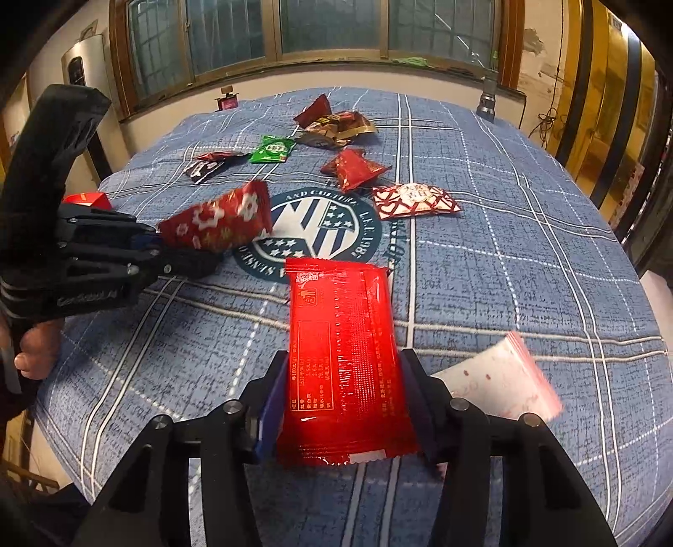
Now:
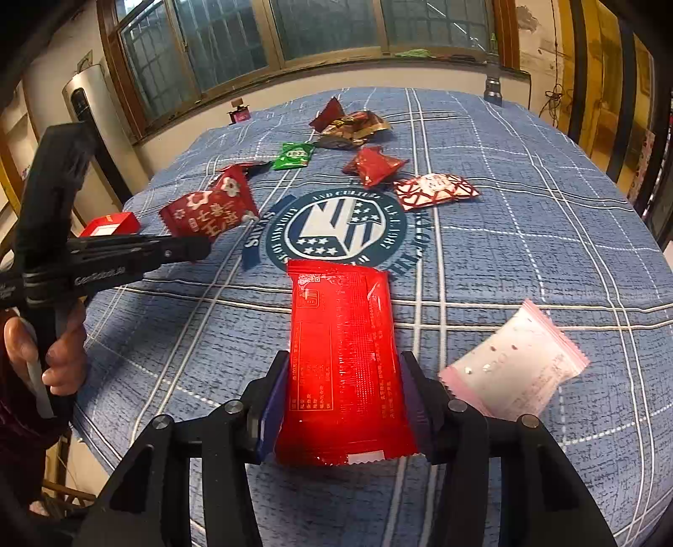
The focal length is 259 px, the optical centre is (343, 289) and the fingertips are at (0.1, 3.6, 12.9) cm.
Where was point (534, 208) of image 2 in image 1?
[516, 229]
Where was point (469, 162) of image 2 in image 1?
[454, 175]
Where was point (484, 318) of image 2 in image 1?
[454, 342]
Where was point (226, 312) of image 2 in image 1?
[183, 311]
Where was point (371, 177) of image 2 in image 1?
[349, 180]
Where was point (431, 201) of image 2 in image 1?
[409, 212]
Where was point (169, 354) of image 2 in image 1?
[124, 350]
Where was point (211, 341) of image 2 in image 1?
[165, 342]
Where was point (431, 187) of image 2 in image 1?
[411, 198]
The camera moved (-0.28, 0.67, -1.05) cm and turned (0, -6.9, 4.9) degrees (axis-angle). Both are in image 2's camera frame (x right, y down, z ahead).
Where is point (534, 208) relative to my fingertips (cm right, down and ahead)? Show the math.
Same point in image 1: (516, 229)
Lens distortion: too large to triangulate
Depth by eye ~ 18.9 cm
Right of the camera ~ 18.3 cm
Down from the camera ~ -7.7 cm
Offset = (right, down, depth) - fingertips = (18.3, -7.7, 18.9) - (0.1, 3.6, 12.9) = (18.2, -11.3, 6.0) cm
Between the fingers? no
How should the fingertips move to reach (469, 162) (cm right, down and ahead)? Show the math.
Same point in image 1: (454, 175)
Lens distortion: too large to triangulate
Depth by eye ~ 24.7 cm
Right of the camera ~ 14.6 cm
Down from the camera ~ -14.6 cm
Offset = (right, down, depth) - fingertips = (14.6, -14.6, 24.7) - (0.1, 3.6, 12.9) = (14.5, -18.2, 11.8) cm
Between the fingers? no
